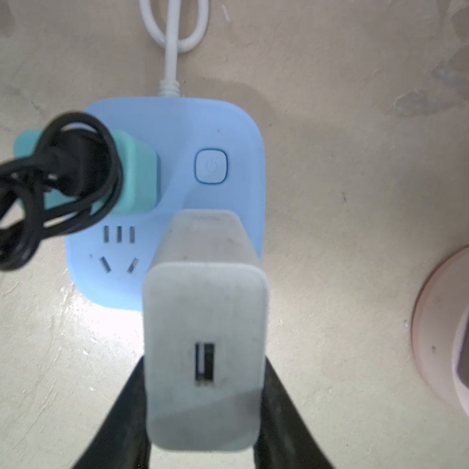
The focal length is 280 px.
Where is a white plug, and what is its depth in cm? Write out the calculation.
Location: (205, 283)
Edges: (144, 330), (266, 330)
Size in the image = 266 - 144 = 122 px
True size ≈ 3.1 cm
Depth = focal length · true size / size in the image = 280 · 3.1 / 122 = 7.1 cm
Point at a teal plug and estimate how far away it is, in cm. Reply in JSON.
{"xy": [138, 198], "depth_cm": 11.3}
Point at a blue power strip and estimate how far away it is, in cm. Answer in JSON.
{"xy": [205, 139], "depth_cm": 13.5}
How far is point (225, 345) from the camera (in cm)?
7.2
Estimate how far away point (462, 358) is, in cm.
13.8
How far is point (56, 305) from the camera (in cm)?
17.4
